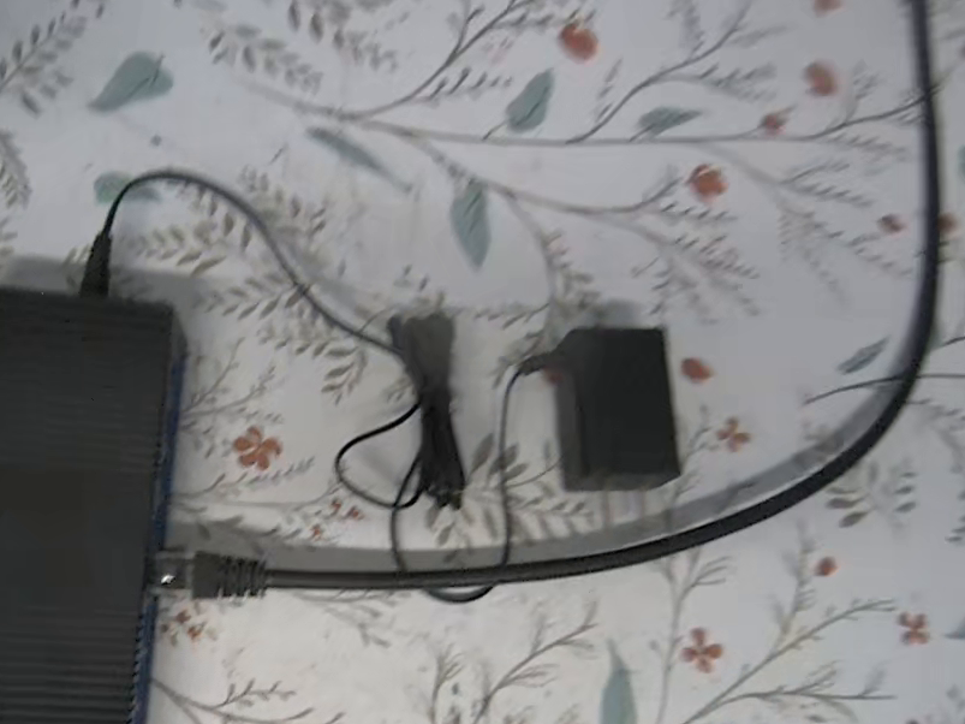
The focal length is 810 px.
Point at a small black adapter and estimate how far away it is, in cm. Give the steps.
Position in the image: (617, 417)
Edges: (603, 327), (622, 490)
Size in pixels = sqrt((622 - 603)^2 + (490 - 327)^2) = 164 px
Actual size: about 5.2 cm
Distance = focal length * actual size / size in pixels = 810 * 5.2 / 164 = 25.7 cm
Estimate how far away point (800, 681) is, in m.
0.285
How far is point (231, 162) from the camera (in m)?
0.292
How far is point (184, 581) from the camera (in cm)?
24.5
